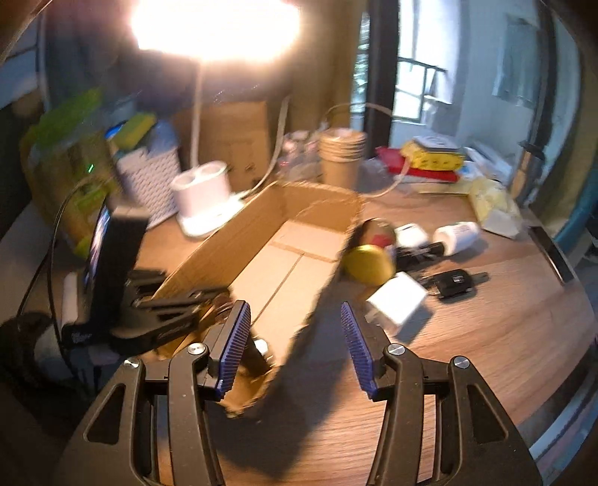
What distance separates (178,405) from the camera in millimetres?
48

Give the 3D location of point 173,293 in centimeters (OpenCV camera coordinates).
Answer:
(-11.8, 4.8, 20.0)

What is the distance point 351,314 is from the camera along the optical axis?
0.340 ft

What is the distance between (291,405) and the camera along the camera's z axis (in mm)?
172

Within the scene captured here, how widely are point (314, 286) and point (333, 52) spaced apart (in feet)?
1.452

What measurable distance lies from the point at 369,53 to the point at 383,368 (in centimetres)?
65.6

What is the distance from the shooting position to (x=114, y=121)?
0.348m

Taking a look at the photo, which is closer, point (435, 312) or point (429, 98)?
point (435, 312)

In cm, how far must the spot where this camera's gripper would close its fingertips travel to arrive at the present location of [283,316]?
11.3

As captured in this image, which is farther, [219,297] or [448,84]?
[448,84]

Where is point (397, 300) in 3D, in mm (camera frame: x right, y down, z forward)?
(106, 58, 218)

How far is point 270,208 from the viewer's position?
311mm

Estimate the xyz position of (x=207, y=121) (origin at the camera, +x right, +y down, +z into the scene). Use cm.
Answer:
(-13.7, -19.5, 31.1)

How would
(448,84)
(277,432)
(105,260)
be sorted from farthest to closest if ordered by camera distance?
1. (448,84)
2. (277,432)
3. (105,260)

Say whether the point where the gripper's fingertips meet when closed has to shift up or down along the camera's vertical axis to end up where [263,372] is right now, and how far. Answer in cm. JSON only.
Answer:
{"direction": "down", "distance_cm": 7.9}

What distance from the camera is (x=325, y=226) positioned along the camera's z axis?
326 mm

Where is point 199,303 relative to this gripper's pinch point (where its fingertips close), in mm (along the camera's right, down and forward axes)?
(-90, 19, 70)

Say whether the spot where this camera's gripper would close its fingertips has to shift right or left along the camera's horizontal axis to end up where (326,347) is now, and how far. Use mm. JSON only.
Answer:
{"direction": "right", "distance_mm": 31}

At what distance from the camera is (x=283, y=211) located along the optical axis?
0.338m

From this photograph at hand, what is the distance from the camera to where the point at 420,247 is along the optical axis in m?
0.281

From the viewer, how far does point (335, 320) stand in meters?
0.235

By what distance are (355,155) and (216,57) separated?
1.057ft

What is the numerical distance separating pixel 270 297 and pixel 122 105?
530 mm

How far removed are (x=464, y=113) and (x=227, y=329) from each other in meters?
2.529

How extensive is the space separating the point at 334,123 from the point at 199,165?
0.294 metres

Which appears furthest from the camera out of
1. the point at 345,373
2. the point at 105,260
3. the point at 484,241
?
the point at 484,241

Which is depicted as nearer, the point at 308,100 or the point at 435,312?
the point at 435,312
